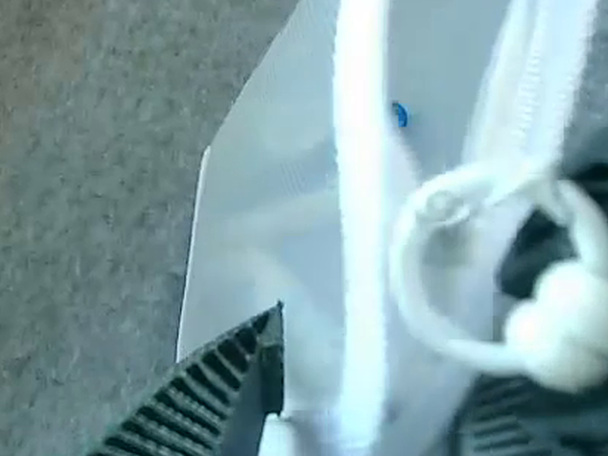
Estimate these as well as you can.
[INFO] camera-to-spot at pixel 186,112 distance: 0.34 m
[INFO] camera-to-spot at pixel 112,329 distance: 0.31 m
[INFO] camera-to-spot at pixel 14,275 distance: 0.34 m
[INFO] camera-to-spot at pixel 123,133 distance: 0.35 m
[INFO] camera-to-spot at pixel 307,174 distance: 0.29 m
